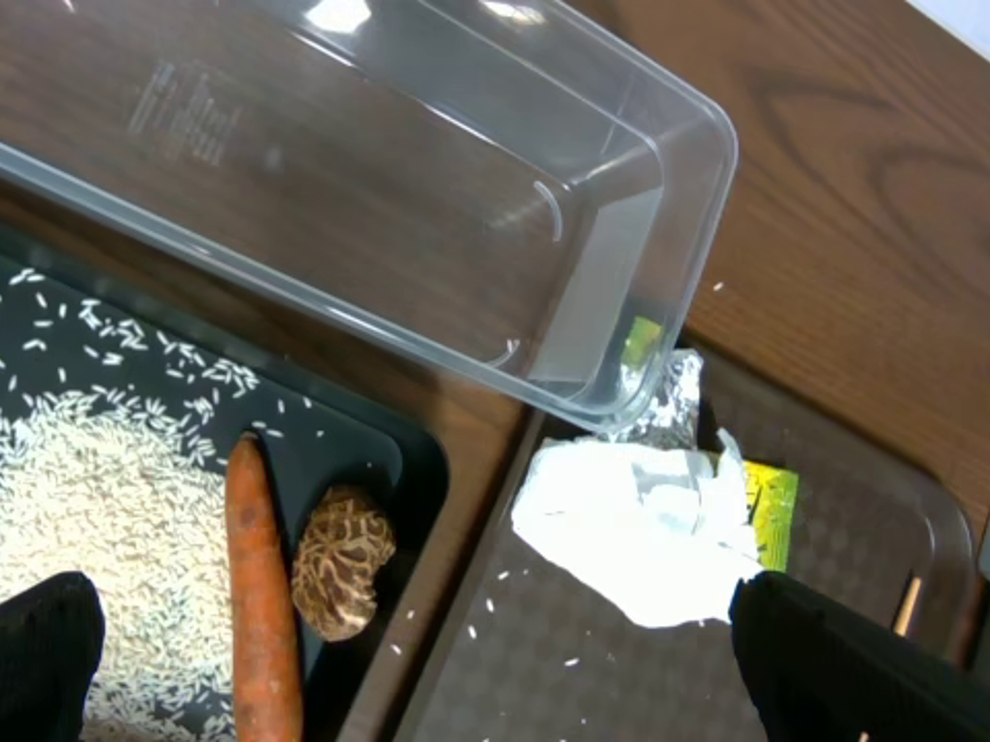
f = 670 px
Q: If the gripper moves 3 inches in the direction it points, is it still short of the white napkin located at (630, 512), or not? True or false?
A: true
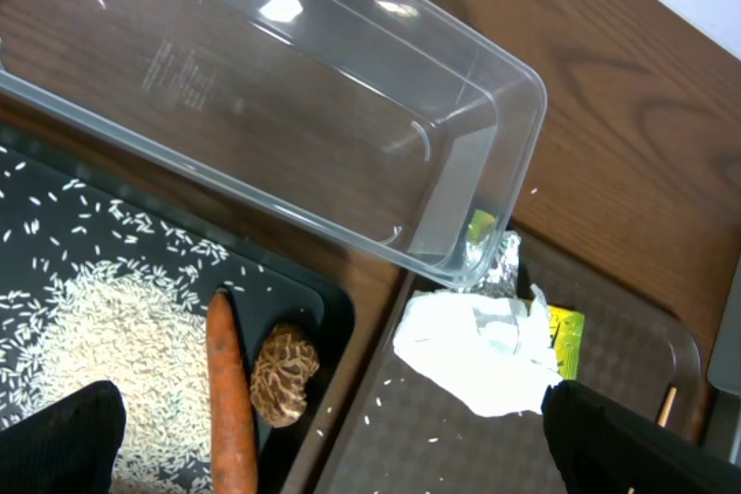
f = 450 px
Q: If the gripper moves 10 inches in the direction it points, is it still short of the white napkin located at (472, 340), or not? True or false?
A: false
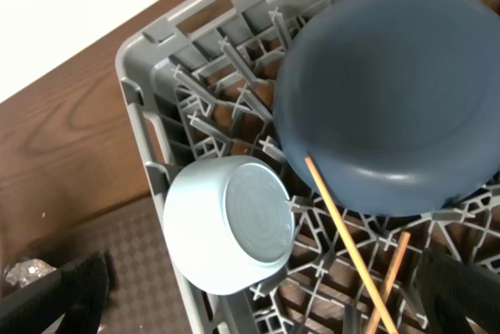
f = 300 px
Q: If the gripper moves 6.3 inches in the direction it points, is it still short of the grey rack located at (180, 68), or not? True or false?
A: true
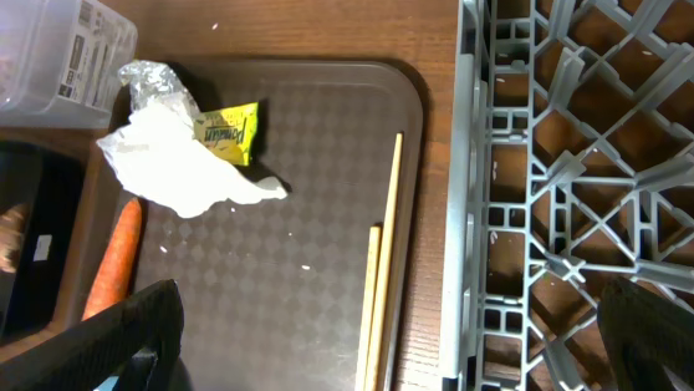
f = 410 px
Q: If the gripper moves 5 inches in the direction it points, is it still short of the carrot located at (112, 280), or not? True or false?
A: true
